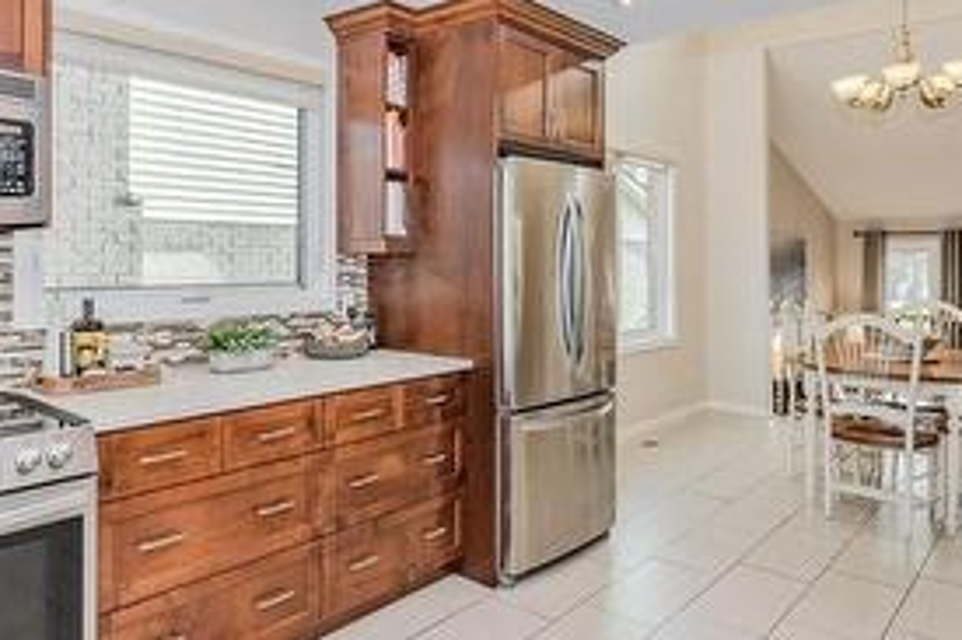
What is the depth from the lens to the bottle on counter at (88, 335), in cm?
258.8
